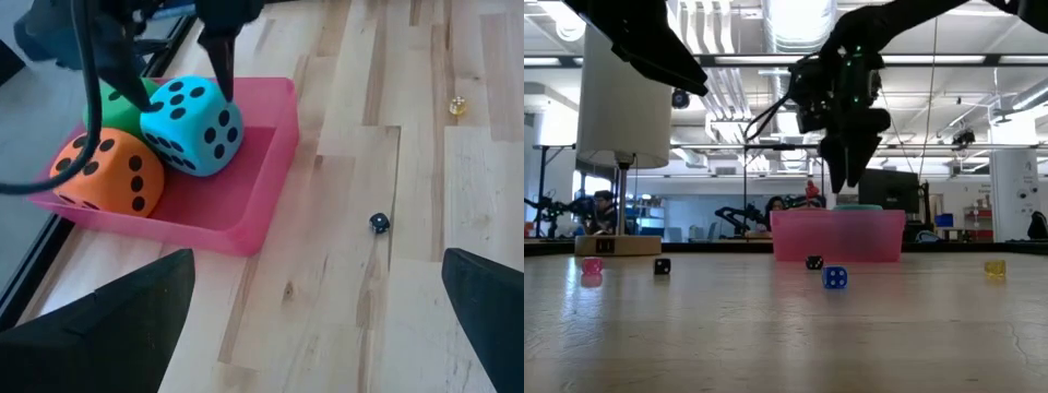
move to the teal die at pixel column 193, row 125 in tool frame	0.105m to the left / 0.006m up / 0.256m forward
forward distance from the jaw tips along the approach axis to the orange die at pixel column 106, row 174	0.223m
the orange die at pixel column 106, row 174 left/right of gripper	left
